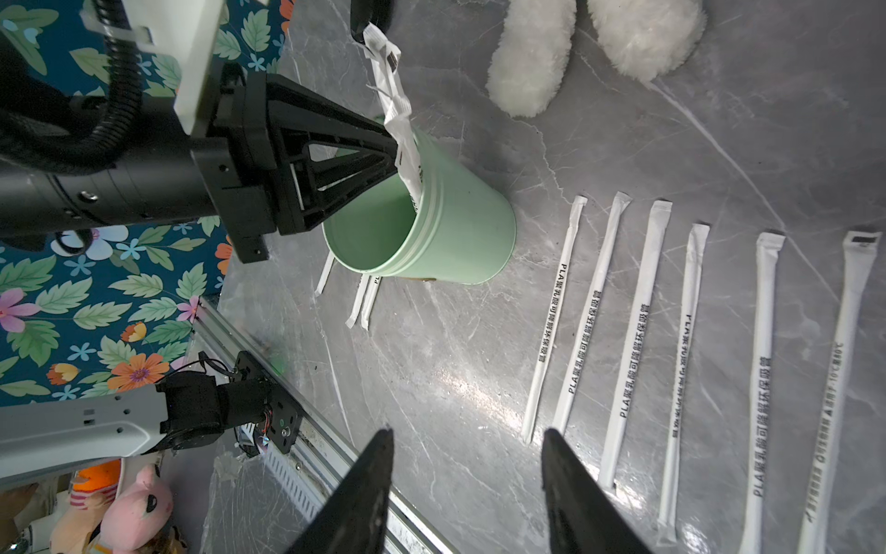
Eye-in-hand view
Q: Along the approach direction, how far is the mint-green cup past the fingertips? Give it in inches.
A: Approximately 6.2 inches
